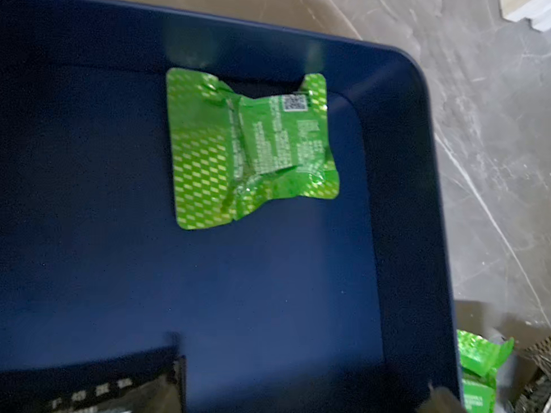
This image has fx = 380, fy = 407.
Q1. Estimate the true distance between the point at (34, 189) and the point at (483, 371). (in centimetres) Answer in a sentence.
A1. A string stretched from the point at (34, 189) to the point at (483, 371) would measure 25.9cm.

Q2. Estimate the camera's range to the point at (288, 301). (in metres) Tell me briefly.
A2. The camera is separated from the point at (288, 301) by 0.199m.

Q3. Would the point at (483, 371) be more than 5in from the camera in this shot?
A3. Yep.

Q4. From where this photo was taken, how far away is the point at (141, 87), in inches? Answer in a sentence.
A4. From where the picture was taken, the point at (141, 87) is about 7.1in away.

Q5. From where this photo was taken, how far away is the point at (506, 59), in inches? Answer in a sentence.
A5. In camera coordinates, the point at (506, 59) has a depth of 11.6in.

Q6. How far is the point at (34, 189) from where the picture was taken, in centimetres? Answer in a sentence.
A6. Seen from the camera, the point at (34, 189) lies at a depth of 16.1cm.

